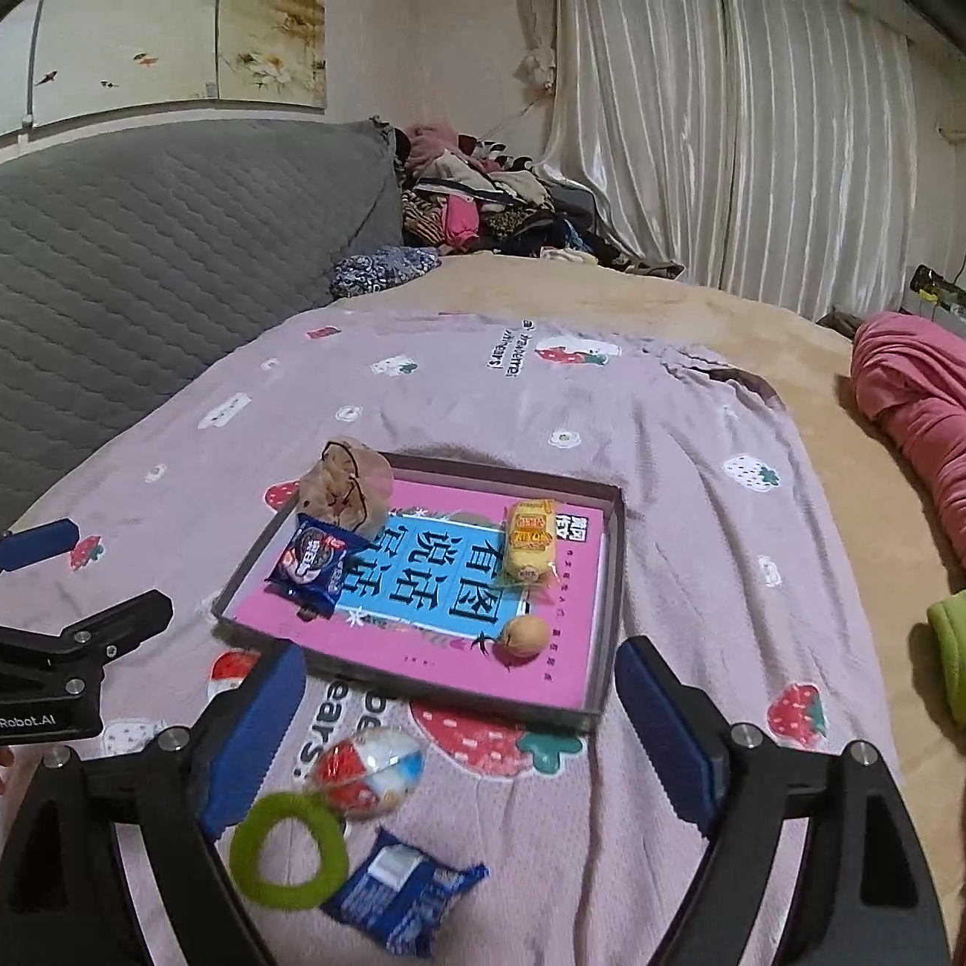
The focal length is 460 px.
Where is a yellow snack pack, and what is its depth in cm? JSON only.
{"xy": [529, 550], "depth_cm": 36.0}
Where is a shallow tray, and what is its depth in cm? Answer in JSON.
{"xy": [610, 588], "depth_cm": 35.1}
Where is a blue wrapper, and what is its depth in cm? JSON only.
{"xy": [405, 897], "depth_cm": 17.4}
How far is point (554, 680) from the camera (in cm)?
30.3
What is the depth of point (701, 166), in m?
1.583
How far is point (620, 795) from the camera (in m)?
0.232
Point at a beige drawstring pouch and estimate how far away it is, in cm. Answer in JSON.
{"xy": [345, 486], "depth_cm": 41.4}
